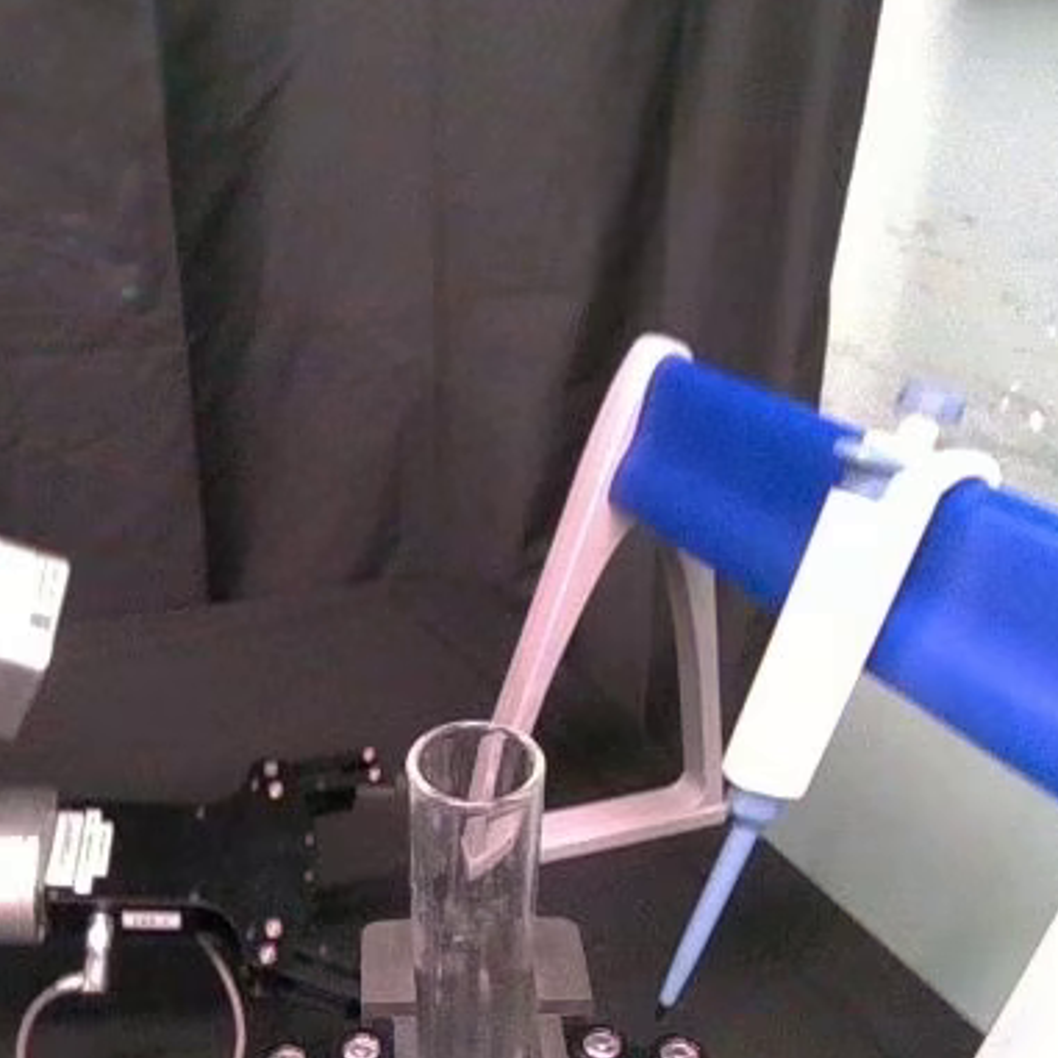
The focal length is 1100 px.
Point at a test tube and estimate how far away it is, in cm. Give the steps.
Position in the image: (473, 767)
Edges: (415, 949), (529, 949)
Apparent size = 529 − 415 = 114 px
True size ≈ 1.5 cm
Depth = focal length × true size / apparent size = 1100 × 1.5 / 114 = 14.5 cm
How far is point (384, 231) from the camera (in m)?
0.755
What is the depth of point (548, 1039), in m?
0.140
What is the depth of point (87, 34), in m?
0.637
